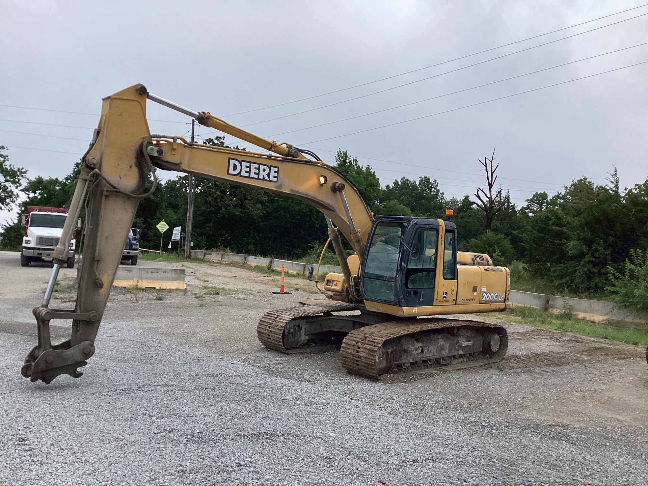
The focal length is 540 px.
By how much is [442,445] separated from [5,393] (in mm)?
4623

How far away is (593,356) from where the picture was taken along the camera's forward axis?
33.8 feet

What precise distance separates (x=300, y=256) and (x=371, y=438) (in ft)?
128

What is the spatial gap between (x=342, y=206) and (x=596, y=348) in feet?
21.3

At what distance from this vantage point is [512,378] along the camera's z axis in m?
8.25

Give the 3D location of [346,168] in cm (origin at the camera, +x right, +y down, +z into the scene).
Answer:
(285, -930, 6794)

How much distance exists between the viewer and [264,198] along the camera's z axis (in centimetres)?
4703

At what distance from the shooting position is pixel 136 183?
6371 mm

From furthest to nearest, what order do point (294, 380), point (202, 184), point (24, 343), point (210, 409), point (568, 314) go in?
point (202, 184) → point (568, 314) → point (24, 343) → point (294, 380) → point (210, 409)

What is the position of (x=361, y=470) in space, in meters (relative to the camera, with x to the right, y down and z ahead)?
(0.31, 1.86, 4.45)

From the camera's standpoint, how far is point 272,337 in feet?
29.0

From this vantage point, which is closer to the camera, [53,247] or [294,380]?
[294,380]

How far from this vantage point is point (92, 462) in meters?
4.26

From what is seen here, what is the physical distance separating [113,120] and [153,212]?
4406 centimetres

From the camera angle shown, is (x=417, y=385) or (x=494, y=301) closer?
(x=417, y=385)

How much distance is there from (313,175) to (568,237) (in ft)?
46.1

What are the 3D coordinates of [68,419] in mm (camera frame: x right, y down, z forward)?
(-2439, 1677, 5180)

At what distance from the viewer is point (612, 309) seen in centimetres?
1482

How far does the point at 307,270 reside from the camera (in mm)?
26078

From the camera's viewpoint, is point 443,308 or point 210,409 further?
point 443,308

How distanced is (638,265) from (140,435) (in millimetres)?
15414

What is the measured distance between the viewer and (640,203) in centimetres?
1711

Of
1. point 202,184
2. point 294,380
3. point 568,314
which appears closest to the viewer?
point 294,380
